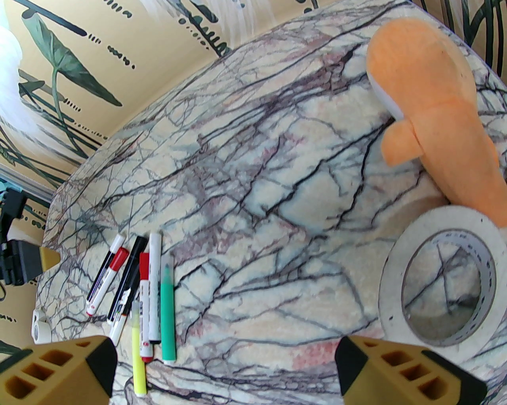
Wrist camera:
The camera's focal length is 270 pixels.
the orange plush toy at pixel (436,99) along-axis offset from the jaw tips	95 mm
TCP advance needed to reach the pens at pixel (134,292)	184 mm
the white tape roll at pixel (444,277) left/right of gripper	right
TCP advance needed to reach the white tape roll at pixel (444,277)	47 mm
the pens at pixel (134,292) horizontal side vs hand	left
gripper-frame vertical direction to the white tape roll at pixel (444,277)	down
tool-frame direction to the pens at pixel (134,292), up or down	down
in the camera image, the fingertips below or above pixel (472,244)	below
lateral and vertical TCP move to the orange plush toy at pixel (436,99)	right 148 mm, then up 92 mm
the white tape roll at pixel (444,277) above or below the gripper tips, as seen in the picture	above
